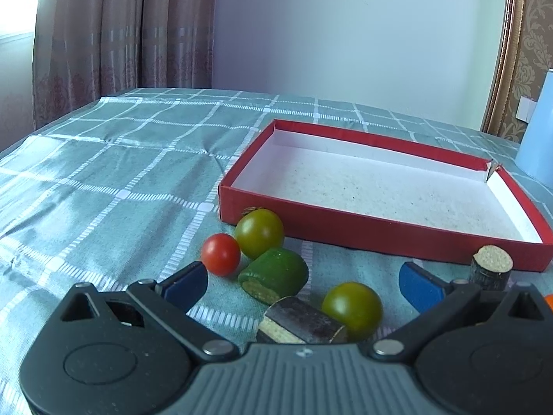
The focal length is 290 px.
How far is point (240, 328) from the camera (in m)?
0.147
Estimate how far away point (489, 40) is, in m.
0.840
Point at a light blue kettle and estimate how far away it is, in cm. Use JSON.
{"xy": [549, 154], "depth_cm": 40.7}
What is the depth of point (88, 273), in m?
0.152
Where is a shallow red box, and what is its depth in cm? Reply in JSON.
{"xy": [339, 186], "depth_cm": 29.7}
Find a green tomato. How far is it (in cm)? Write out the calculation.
Position in the image: (258, 232)
Edge pixels: (238, 242), (281, 221)
Size in the image = sqrt((281 - 238)^2 + (242 - 221)^2) = 48 px
Real size: about 3.2 cm
Depth = focal length * real size / size in the image = 290 * 3.2 / 48 = 19.3 cm
